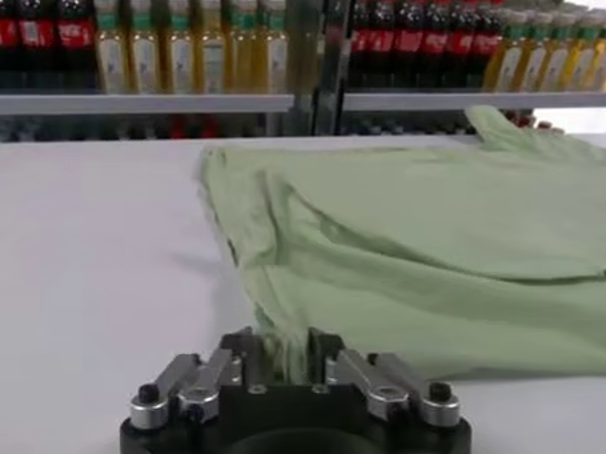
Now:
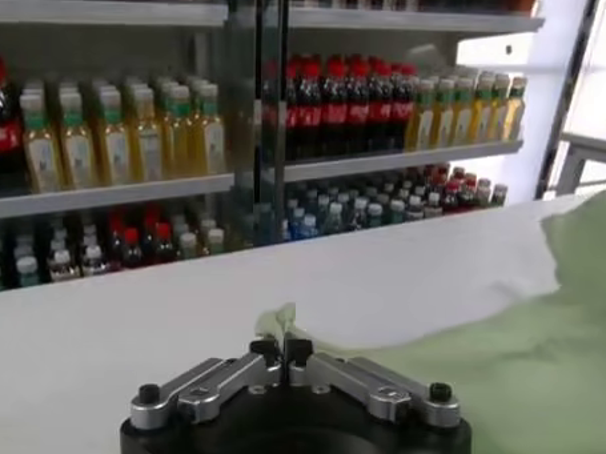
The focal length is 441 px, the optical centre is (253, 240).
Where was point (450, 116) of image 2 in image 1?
[542, 56]
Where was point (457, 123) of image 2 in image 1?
[549, 64]
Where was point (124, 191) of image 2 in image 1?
[185, 100]
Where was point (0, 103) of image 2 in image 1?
[76, 0]
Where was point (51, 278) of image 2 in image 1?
hidden
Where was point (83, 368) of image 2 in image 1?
[105, 197]
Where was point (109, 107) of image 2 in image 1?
[177, 13]
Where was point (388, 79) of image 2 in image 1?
[474, 7]
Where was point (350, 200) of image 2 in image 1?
hidden
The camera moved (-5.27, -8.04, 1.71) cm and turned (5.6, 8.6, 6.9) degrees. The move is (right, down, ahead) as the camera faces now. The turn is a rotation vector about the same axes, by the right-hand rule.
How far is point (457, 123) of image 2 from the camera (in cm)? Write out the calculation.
In image 1: (549, 64)
Lens distortion: small
Corrected for the turn = (549, 64) rotated by (-5.6, -8.6, -6.9) degrees = (436, 97)
Shift in y = 97 - 123 = -26 px
Pixels from centre = 97 - 240 = -143 px
Depth = (focal length × move down - pixels from centre × move ahead) / shift = (441 × (-8.04) - (-143) × 1.71) / (-26) = (-3545.64 - (-244.53)) / (-26) = -3301.11 / (-26) = 127.0 cm
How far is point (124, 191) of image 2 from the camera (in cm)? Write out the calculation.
In image 1: (185, 100)
Lens distortion: small
Corrected for the turn = (185, 100) rotated by (-5.6, -8.6, -6.9) degrees = (104, 155)
Shift in y = 155 - 191 = -36 px
Pixels from centre = 155 - 240 = -85 px
Depth = (focal length × move down - pixels from centre × move ahead) / shift = (441 × (-8.04) - (-85) × 1.71) / (-36) = (-3545.64 - (-145.35)) / (-36) = -3400.29 / (-36) = 94.5 cm
